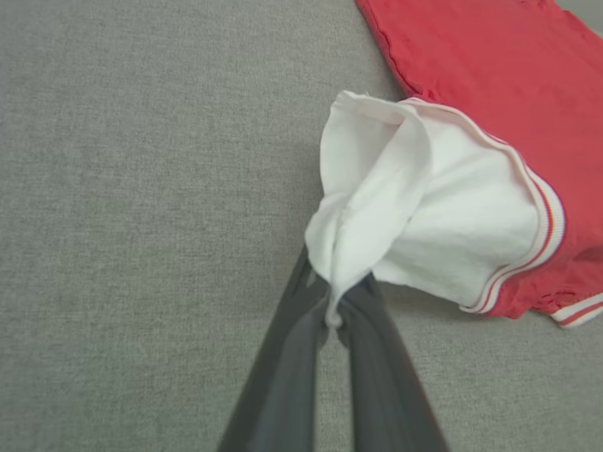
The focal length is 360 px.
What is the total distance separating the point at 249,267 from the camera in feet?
0.537

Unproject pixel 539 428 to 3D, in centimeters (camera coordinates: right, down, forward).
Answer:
(11.4, 9.8, 16.6)

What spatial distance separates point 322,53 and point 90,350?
212 millimetres

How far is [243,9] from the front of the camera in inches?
9.32

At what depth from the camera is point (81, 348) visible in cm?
13.7

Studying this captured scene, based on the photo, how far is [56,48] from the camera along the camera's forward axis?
0.624ft

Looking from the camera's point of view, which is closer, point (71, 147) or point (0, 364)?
point (0, 364)

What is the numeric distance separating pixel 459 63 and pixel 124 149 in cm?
24.4

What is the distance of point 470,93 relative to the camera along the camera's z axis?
249 mm

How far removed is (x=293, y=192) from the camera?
0.184 meters

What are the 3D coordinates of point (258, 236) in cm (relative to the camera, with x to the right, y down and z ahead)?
(-2.0, 0.5, 17.0)

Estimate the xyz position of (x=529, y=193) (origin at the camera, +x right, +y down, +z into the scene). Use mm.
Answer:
(96, -14, 145)

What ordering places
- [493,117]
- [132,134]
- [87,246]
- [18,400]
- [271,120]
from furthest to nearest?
[493,117], [271,120], [132,134], [87,246], [18,400]

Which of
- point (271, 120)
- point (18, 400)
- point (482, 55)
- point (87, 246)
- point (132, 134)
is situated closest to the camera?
point (18, 400)

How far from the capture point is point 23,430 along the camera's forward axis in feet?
0.406

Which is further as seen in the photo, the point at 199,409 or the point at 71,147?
the point at 71,147

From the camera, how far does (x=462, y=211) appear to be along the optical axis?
0.139 m

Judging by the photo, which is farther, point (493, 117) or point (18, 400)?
point (493, 117)

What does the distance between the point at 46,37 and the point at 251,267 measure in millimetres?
168

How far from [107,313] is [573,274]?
9.64 inches

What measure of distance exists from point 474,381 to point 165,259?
0.153 metres

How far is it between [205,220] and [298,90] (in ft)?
0.333

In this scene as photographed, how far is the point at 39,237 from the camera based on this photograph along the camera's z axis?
0.486 ft
